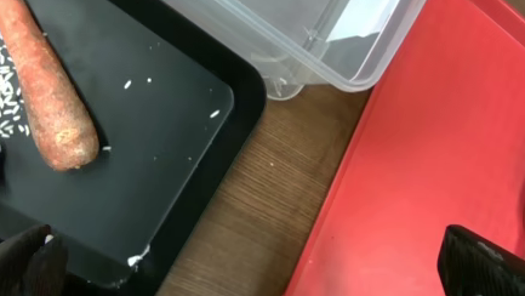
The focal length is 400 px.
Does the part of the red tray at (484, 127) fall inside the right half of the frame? yes
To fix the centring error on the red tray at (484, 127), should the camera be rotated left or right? right
